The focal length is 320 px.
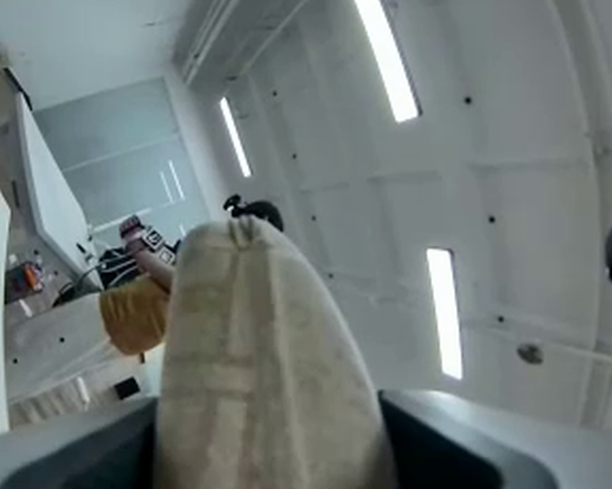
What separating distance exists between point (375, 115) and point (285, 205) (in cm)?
221.4

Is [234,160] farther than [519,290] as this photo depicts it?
Yes

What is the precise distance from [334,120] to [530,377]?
3394mm

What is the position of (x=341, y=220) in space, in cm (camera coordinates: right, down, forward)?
(48.4, -33.4, 438.2)

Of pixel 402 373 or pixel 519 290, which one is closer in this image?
pixel 519 290

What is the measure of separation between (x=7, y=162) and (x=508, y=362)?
15.702 feet

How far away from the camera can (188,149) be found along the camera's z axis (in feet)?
15.303

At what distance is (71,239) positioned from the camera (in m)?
0.927

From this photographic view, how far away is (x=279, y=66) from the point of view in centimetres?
410.9

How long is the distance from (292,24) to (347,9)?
1031mm

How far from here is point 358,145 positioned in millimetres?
3569

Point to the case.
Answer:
[268,466]

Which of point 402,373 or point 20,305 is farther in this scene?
point 402,373

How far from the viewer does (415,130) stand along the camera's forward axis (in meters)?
2.852

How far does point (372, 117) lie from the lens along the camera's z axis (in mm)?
3219

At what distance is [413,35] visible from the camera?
240.9 cm

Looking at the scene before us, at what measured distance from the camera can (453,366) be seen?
7.680 feet

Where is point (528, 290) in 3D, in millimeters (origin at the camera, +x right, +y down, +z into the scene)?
(1888, 388, 2470)
